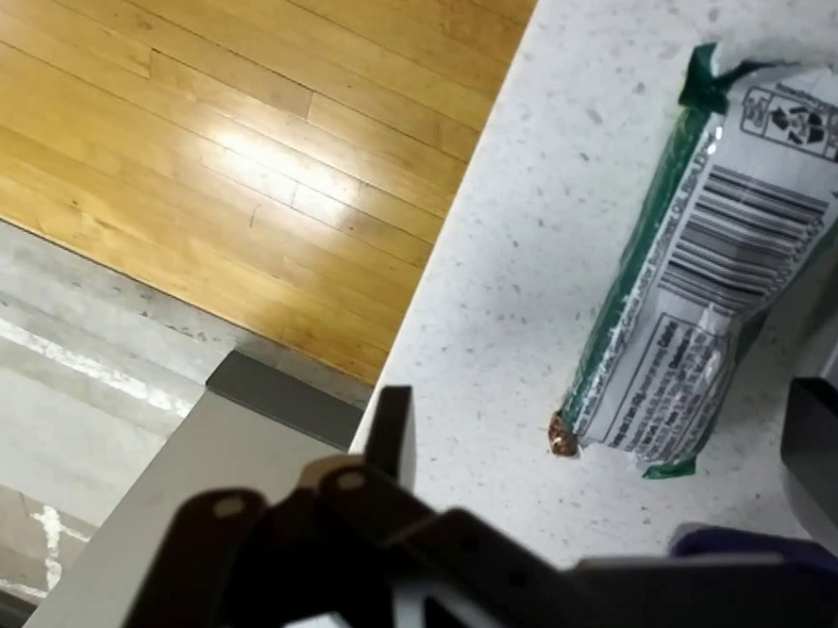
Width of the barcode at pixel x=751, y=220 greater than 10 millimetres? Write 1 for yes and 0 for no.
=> 1
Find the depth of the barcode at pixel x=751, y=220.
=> 146 millimetres
